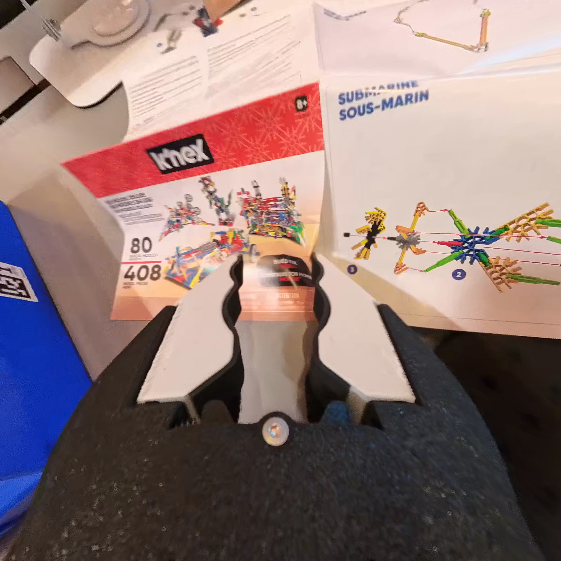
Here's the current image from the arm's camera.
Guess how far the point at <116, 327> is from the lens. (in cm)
19.7cm
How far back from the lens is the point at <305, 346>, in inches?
6.7in
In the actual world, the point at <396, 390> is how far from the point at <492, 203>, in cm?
18.1cm
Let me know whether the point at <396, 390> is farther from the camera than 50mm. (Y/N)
Y
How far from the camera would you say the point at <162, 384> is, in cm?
6.5cm
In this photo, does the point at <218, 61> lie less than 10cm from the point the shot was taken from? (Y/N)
N
